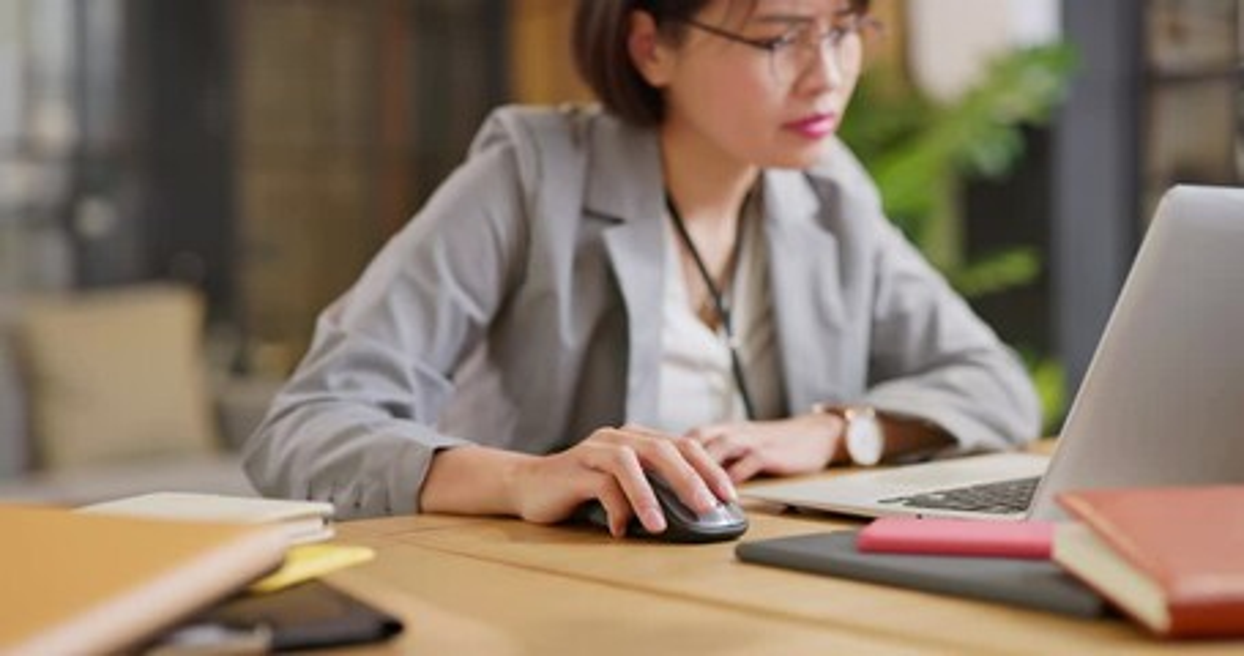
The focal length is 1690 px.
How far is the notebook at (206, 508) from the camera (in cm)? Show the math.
Endpoints: (78, 509), (333, 528)
Physical size ≈ 15.3 cm
Size in pixels = √((333 - 78)² + (528 - 509)²) = 256 px
Distance = focal length · physical size / size in pixels = 1690 · 15.3 / 256 = 101.0 cm
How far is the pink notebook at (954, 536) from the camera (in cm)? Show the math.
Endpoints: (858, 535), (1051, 541)
Physical size ≈ 10.9 cm
Size in pixels = √((1051 - 858)² + (541 - 535)²) = 193 px
Distance = focal length · physical size / size in pixels = 1690 · 10.9 / 193 = 95.4 cm
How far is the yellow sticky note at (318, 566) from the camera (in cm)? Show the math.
Endpoints: (248, 590), (372, 550)
Physical size ≈ 6.9 cm
Size in pixels = √((372 - 248)² + (590 - 550)²) = 130 px
Distance = focal length · physical size / size in pixels = 1690 · 6.9 / 130 = 89.7 cm
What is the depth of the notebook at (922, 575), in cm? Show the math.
Endpoints: (742, 542), (1104, 600)
Physical size ≈ 19.7 cm
Size in pixels = √((1104 - 742)² + (600 - 542)²) = 367 px
Distance = focal length · physical size / size in pixels = 1690 · 19.7 / 367 = 90.7 cm
